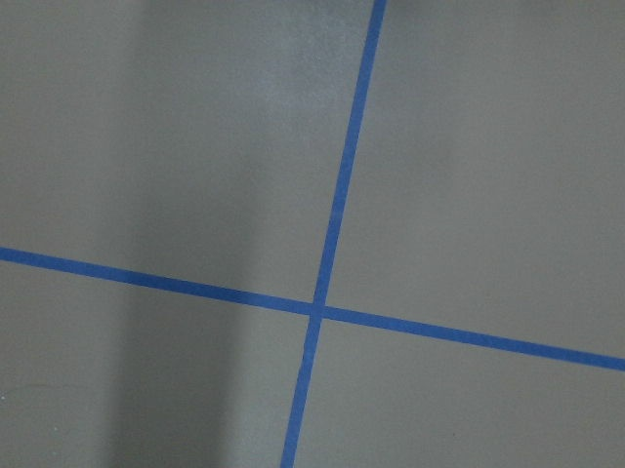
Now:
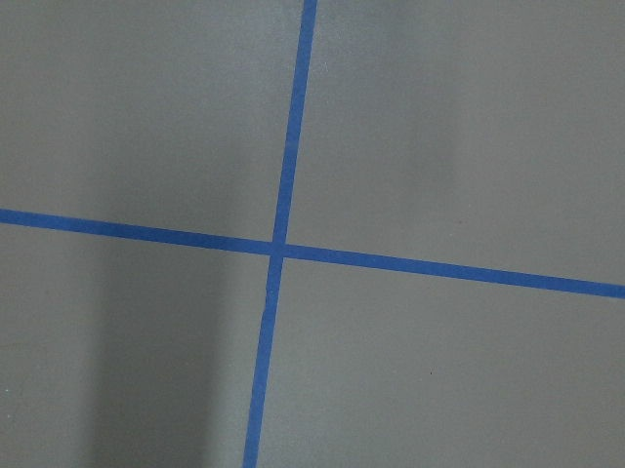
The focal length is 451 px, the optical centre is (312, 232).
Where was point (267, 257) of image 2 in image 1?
[306, 317]
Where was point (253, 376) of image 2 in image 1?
[286, 429]
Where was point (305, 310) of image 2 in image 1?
[339, 369]
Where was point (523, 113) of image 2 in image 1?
[552, 196]
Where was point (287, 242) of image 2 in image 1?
[326, 304]
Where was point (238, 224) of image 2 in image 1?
[282, 284]
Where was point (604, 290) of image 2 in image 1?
[620, 365]
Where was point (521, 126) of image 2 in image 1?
[549, 207]
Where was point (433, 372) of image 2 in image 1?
[455, 435]
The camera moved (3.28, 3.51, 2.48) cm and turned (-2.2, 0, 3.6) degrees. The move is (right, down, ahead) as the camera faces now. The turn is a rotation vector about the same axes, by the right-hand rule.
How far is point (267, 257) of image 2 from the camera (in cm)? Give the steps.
Match in image 1: (306, 317)
Lens distortion: small
Corrected for the turn = (306, 317) rotated by (2.2, 0, -3.6) degrees = (311, 299)
Shift in x = 311 − 267 = 44 px
Pixels from centre = 311 − 312 = -1 px
Depth = (focal length × move right − pixels from centre × move ahead) / shift = (451 × 3.28 − (-1) × 2.48) / 44 = (1479.28 − (-2.48)) / 44 = 1481.76 / 44 = 33.7 cm
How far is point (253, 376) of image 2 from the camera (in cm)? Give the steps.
Match in image 1: (286, 429)
Lens distortion: small
Corrected for the turn = (286, 429) rotated by (2.2, 0, -3.6) degrees = (298, 410)
Shift in x = 298 − 253 = 45 px
Pixels from centre = 298 − 312 = -14 px
Depth = (focal length × move right − pixels from centre × move ahead) / shift = (451 × 3.28 − (-14) × 2.48) / 45 = (1479.28 − (-34.72)) / 45 = 1514 / 45 = 33.6 cm
